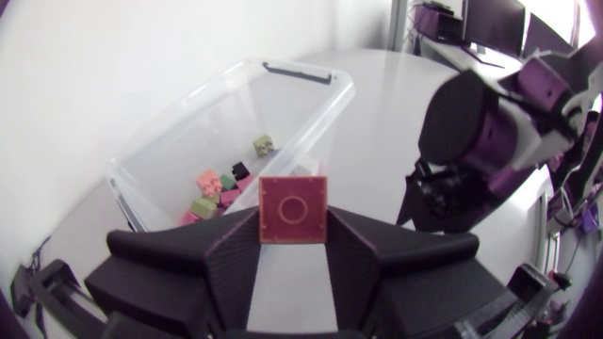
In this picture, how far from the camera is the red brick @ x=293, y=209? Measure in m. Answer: 0.097 m
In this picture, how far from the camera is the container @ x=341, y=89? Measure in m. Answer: 0.226 m
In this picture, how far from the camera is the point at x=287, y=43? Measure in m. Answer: 0.677 m
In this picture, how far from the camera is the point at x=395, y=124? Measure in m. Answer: 0.445 m
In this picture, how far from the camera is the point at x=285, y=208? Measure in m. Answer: 0.097 m
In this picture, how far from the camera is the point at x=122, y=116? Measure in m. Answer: 0.393 m
